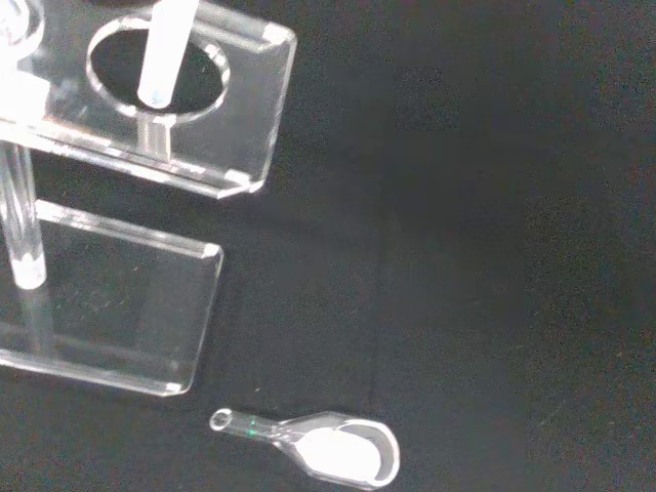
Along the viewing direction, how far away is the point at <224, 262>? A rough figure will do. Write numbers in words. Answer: forty centimetres
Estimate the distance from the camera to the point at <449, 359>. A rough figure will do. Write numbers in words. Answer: forty-two centimetres
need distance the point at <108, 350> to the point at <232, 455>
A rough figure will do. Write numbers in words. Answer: nine centimetres
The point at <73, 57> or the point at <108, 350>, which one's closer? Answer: the point at <73, 57>
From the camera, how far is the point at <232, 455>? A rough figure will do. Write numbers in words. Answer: thirty-four centimetres
